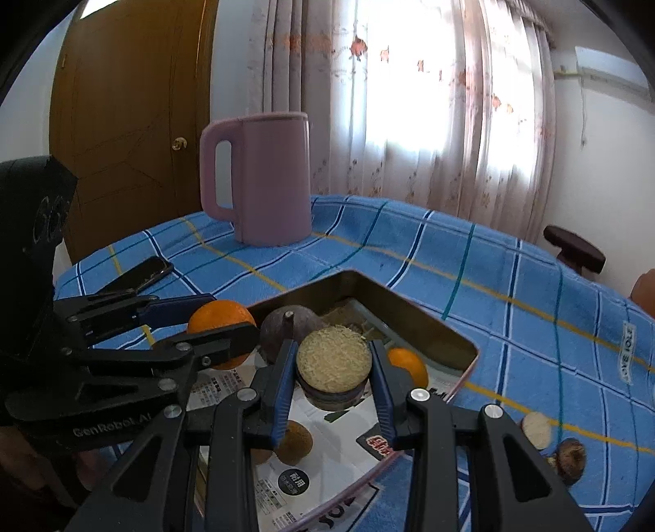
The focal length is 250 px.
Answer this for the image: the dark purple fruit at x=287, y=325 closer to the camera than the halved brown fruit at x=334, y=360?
no

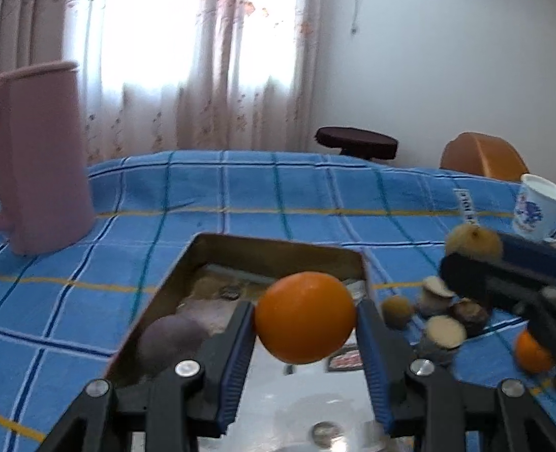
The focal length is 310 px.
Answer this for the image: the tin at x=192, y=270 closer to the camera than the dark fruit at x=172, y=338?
no

